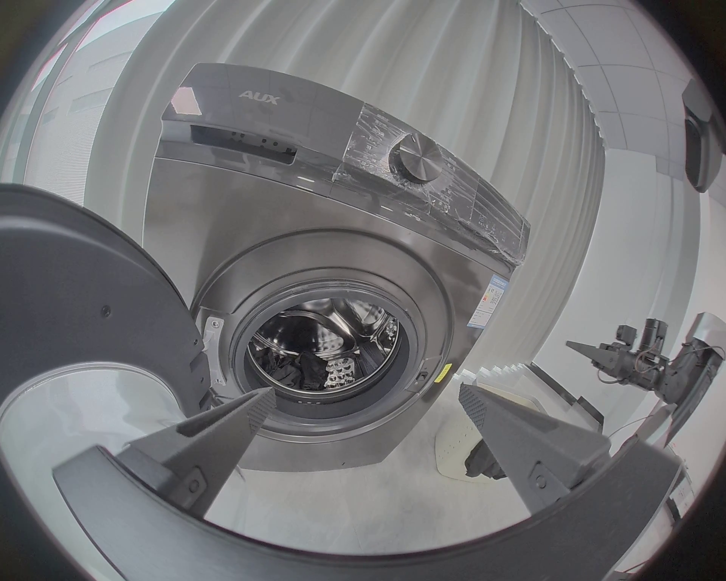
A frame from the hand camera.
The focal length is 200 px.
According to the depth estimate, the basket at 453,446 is 21.6 in from the camera.
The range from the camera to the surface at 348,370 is 24.3 in.
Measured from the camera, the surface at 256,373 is 13.1 in away.
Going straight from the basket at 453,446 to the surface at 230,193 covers 35.2 in.
